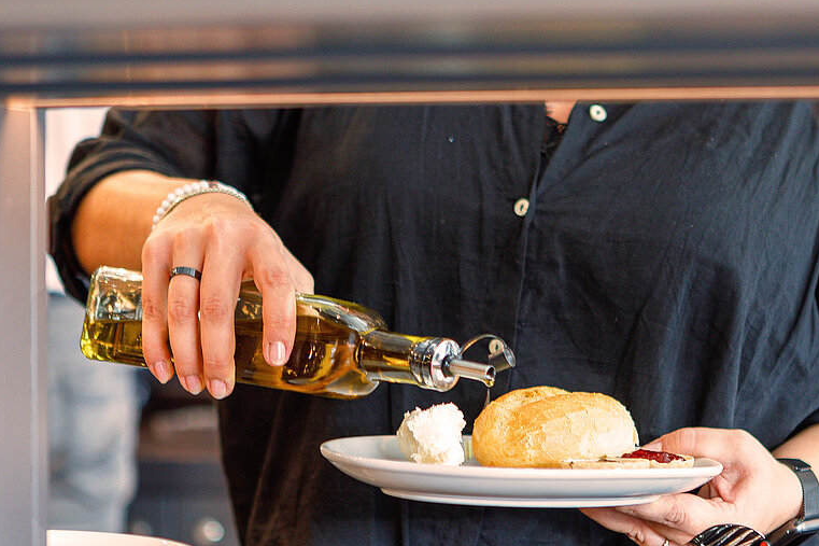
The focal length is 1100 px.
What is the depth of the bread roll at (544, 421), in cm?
95.3
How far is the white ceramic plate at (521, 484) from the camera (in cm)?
72.1
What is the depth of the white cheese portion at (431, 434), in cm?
91.4
